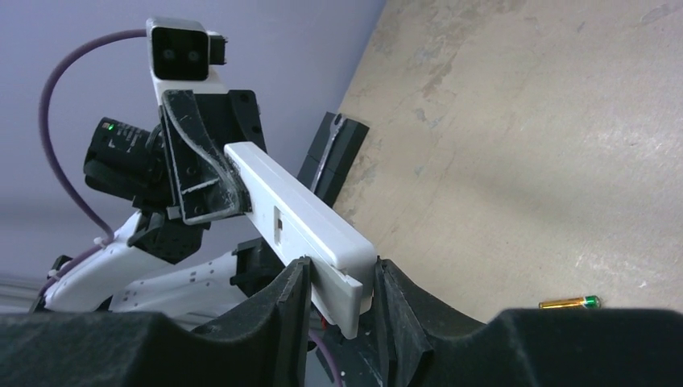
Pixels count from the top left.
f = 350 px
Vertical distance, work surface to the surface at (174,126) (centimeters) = 29.9
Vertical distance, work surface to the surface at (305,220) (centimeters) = 24.2
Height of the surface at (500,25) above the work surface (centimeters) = 0.0
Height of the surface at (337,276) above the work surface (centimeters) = 23.4
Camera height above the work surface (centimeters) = 31.0
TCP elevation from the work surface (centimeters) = 22.8
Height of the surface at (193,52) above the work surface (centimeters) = 30.5
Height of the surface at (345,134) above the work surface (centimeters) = 2.5
